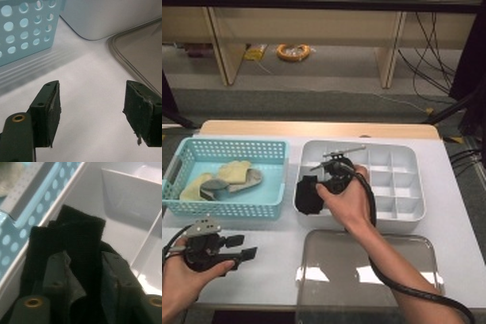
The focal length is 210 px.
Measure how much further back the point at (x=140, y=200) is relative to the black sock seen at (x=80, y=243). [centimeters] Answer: 9.0 centimeters
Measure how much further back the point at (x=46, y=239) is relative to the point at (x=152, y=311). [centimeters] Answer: 3.1 centimeters
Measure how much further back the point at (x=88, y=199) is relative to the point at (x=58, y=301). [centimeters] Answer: 10.9 centimeters
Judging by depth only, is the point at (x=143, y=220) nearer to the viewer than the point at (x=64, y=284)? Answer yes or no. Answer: no
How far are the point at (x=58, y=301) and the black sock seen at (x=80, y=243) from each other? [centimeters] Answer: 3.3 centimeters
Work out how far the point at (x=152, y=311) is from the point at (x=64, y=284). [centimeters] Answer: 2.9 centimeters
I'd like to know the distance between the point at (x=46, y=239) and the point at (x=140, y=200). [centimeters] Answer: 11.8 centimeters
